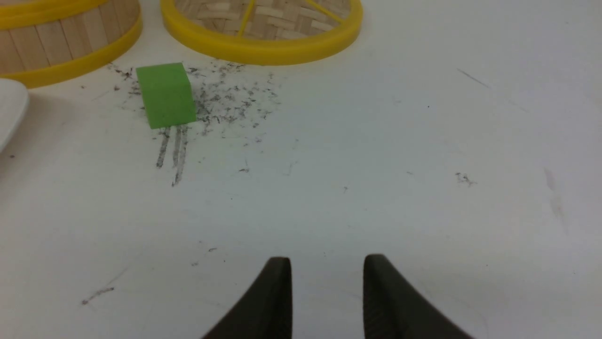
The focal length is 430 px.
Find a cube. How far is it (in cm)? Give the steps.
Pixel: (166, 93)
Opposite edges: (160, 64), (174, 125)
Size in the image = sqrt((174 - 160)^2 + (125 - 64)^2) = 63 px
Actual size: about 4.7 cm
Distance = focal length * actual size / size in the image = 430 * 4.7 / 63 = 32.1 cm
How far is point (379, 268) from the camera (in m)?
0.105
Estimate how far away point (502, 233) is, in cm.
28.1
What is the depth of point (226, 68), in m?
0.404
